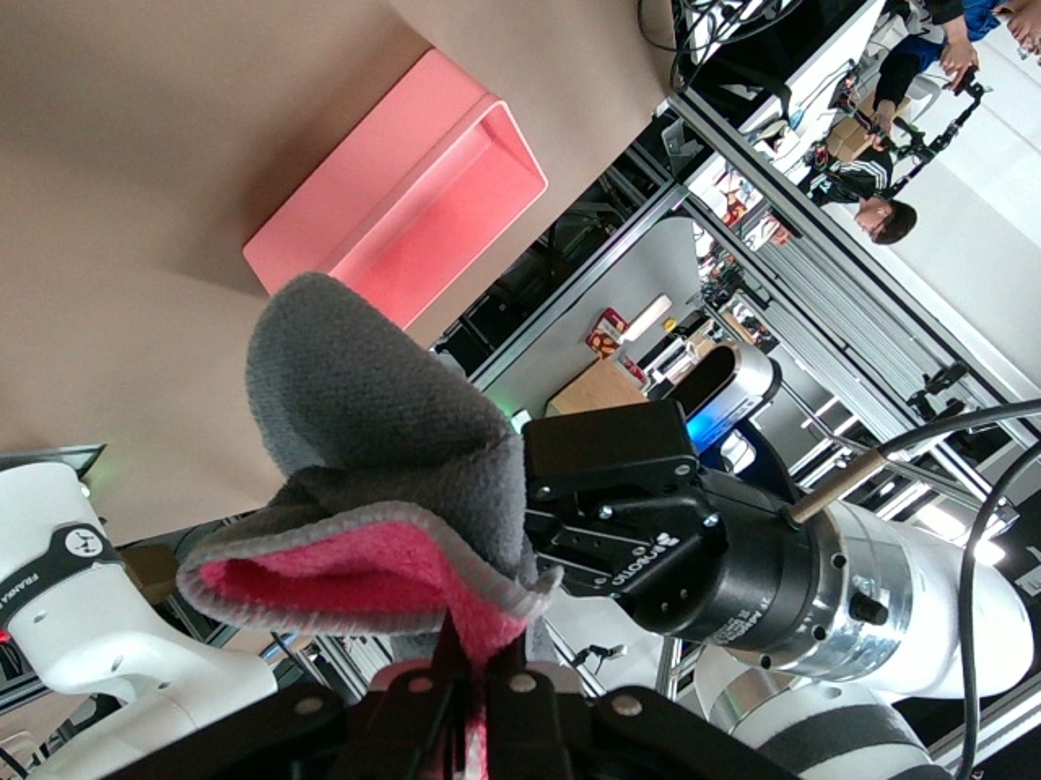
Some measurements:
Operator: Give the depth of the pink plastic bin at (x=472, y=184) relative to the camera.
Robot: 82.4 centimeters
